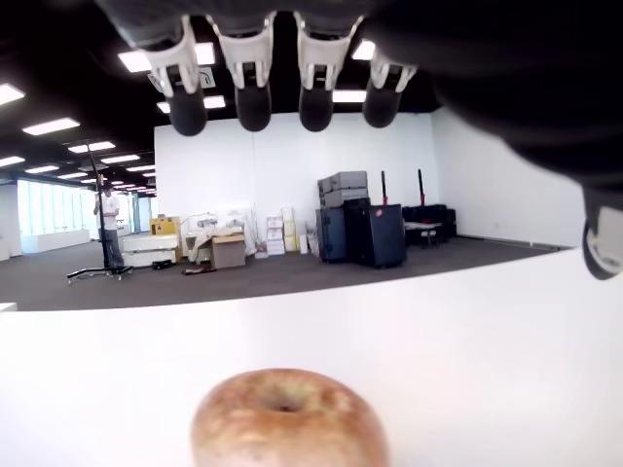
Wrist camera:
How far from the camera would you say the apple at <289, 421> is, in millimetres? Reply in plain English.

From where the picture was taken, the apple at <289, 421> is about 129 millimeters away.

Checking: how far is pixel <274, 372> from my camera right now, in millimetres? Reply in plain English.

From the viewpoint of this photo, pixel <274, 372> is 162 millimeters away.

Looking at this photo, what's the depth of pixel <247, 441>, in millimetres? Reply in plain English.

Looking through the camera, pixel <247, 441> is about 121 millimeters away.

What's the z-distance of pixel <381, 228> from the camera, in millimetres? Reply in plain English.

The distance from the camera to pixel <381, 228> is 4668 millimeters.

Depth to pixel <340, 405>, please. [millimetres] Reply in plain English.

In camera coordinates, pixel <340, 405> has a depth of 141 millimeters.

